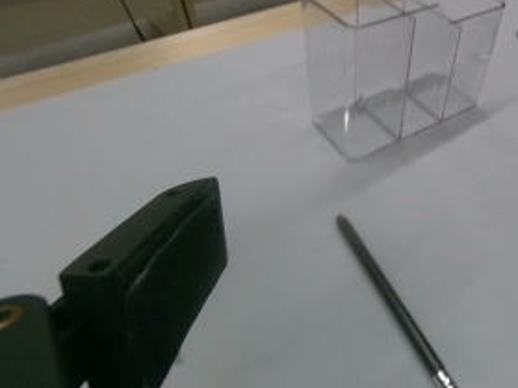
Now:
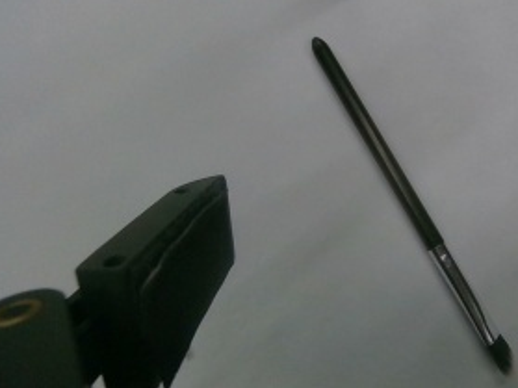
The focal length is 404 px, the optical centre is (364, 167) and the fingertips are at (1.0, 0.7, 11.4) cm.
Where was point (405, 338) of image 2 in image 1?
out of view
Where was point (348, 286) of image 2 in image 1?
out of view
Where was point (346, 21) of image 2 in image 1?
[361, 205]
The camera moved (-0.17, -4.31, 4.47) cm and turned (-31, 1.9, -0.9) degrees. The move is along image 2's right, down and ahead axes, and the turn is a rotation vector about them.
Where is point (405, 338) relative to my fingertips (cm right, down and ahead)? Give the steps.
In image 1: out of view, so can't triangulate
Estimated depth: about 15.5 cm
Right of the camera = (x - centre x) * depth / focal length = (405 - 364) * 15.5 / 404 = 1.6 cm
Down from the camera = (y - centre y) * depth / focal length = (338 - 167) * 15.5 / 404 = 6.6 cm
From the fingertips = (right, down, depth) - fingertips = (1.6, 6.6, 15.5) - (1.0, 0.7, 11.4) = (0.6, 5.9, 4.1) cm
Is that point where the fingertips would close? no
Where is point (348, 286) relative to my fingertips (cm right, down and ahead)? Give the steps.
In image 1: out of view, so can't triangulate
Estimated depth: about 15.8 cm
Right of the camera = (x - centre x) * depth / focal length = (348 - 364) * 15.8 / 404 = -0.6 cm
Down from the camera = (y - centre y) * depth / focal length = (286 - 167) * 15.8 / 404 = 4.7 cm
From the fingertips = (right, down, depth) - fingertips = (-0.6, 4.7, 15.8) - (1.0, 0.7, 11.4) = (-1.6, 4.0, 4.4) cm
Is that point where the fingertips would close? no
